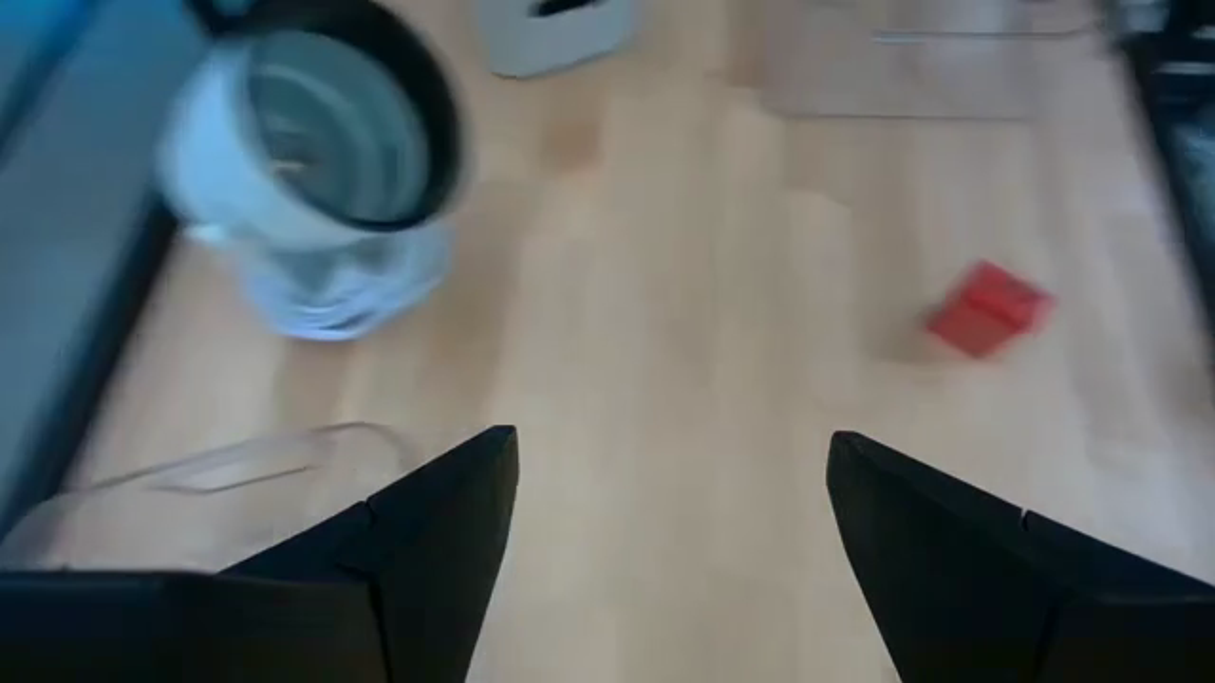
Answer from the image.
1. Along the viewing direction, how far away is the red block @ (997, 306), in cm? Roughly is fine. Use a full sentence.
The camera is separated from the red block @ (997, 306) by 36 cm.
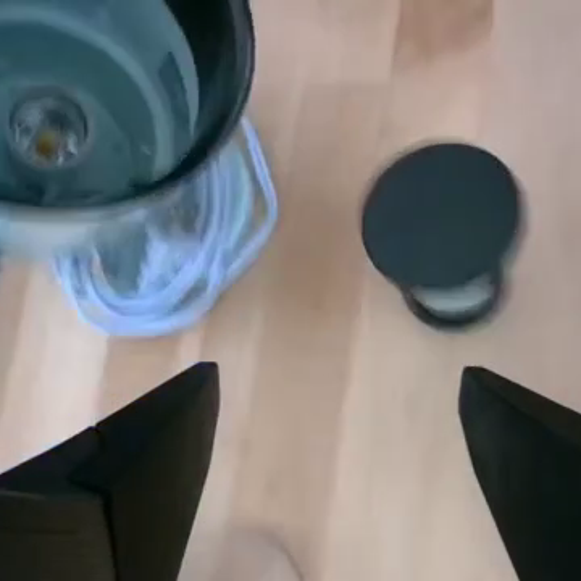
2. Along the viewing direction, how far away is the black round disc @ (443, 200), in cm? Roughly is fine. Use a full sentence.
The camera is separated from the black round disc @ (443, 200) by 15 cm.
